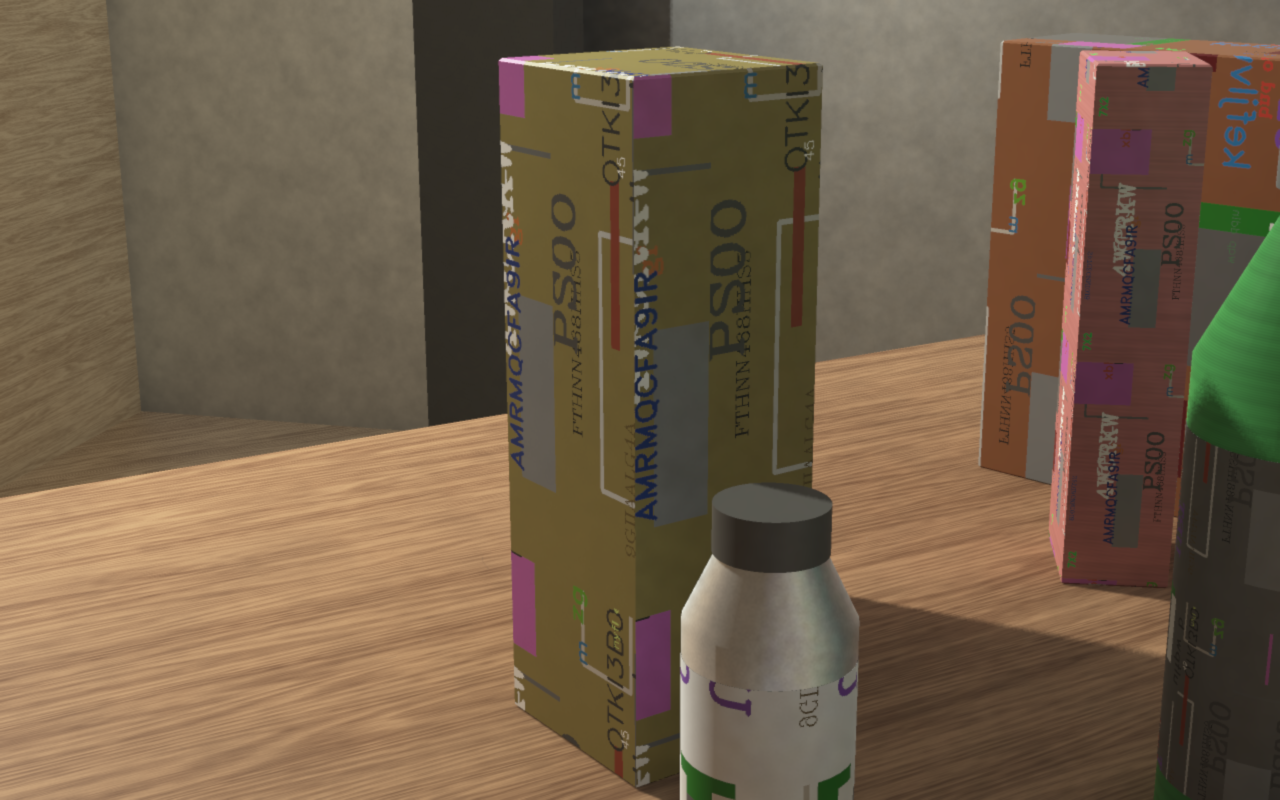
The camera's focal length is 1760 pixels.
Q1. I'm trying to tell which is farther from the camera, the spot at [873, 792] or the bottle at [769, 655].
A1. spot at [873, 792]

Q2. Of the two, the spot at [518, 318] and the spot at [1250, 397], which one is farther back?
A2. spot at [518, 318]

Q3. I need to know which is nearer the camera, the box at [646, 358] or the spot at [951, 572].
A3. box at [646, 358]

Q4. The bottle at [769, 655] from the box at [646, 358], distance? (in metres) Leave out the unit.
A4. 0.090

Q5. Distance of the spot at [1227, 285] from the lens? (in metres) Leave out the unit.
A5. 0.682

